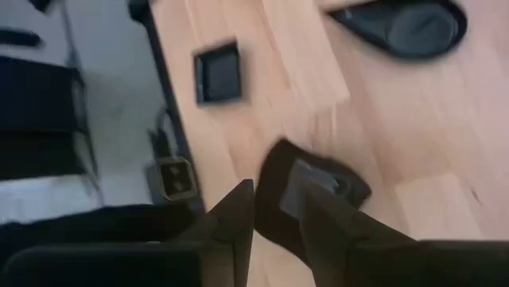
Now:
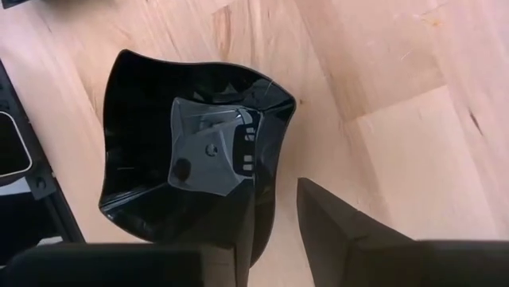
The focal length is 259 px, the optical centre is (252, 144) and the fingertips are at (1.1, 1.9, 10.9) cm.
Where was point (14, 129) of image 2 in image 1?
[188, 170]
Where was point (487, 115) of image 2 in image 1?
[482, 192]
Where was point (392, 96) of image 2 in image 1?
[417, 174]
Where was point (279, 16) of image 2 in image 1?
[348, 123]
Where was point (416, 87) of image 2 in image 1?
[433, 170]
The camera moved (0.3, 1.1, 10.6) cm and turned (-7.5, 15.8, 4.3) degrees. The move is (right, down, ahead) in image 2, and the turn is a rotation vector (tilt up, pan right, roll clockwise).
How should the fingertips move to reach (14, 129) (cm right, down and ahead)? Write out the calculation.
Match in image 1: (188, 170)
Lens distortion: small
Corrected for the turn = (188, 170) rotated by (7.5, -15.8, -4.3) degrees = (106, 145)
Parallax in x = 106 - 14 = 92 px
Pixels from centre = 106 - 252 = -146 px
Depth = (focal length * move right - pixels from centre * move ahead) / parallax = (259 * 0.3 - (-146) * 10.6) / 92 = (77.7 - (-1547.6)) / 92 = 1625.3 / 92 = 17.7 cm
Right of the camera ≈ -16.5 cm
Down from the camera ≈ -1.1 cm
Offset = (right, down, depth) - fingertips = (-16.5, -1.1, 17.7) - (1.1, 1.9, 10.9) = (-17.6, -3.0, 6.8) cm
Between the fingers? no
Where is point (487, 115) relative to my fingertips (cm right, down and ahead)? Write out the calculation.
Match in image 1: (482, 192)
Lens distortion: small
Corrected for the turn = (482, 192) rotated by (7.5, -15.8, -4.3) degrees = (377, 140)
Parallax in x = 377 - 487 = -110 px
Pixels from centre = 377 - 252 = 125 px
Depth = (focal length * move right - pixels from centre * move ahead) / parallax = (259 * 0.3 - 125 * 10.6) / (-110) = (77.7 - 1325) / (-110) = -1247.3 / (-110) = 11.3 cm
Right of the camera ≈ 10.4 cm
Down from the camera ≈ -1.3 cm
Offset = (right, down, depth) - fingertips = (10.4, -1.3, 11.3) - (1.1, 1.9, 10.9) = (9.3, -3.2, 0.4) cm
Between the fingers? no
